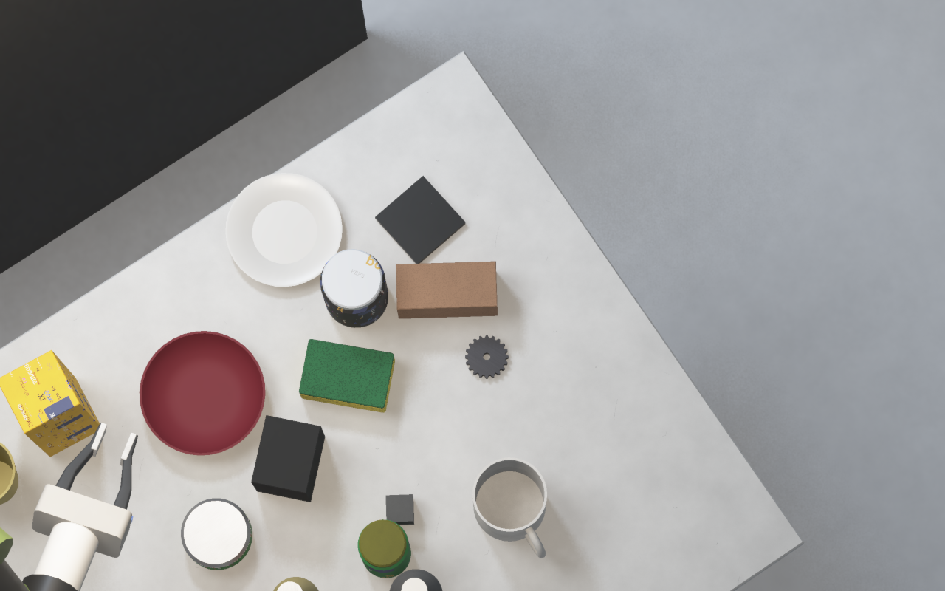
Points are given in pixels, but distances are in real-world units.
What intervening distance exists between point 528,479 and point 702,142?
1.074 meters

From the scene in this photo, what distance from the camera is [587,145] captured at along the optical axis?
170.59 inches

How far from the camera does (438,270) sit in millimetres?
3403

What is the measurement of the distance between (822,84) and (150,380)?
1.395m

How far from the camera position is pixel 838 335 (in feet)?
14.001

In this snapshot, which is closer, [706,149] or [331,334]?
[331,334]

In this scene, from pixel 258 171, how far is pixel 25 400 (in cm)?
114.6

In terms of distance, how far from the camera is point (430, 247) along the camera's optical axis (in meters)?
3.462

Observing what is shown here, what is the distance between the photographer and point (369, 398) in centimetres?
339.3

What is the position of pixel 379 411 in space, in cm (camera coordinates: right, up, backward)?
(-11.5, -14.2, -342.0)

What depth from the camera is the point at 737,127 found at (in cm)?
433.6

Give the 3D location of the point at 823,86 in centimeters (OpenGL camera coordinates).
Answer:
(55.0, 32.7, -434.8)

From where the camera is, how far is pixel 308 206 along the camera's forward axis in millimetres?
3478

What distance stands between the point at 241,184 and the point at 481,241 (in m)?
0.938

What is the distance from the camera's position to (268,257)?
346.7 cm

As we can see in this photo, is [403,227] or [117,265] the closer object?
[403,227]
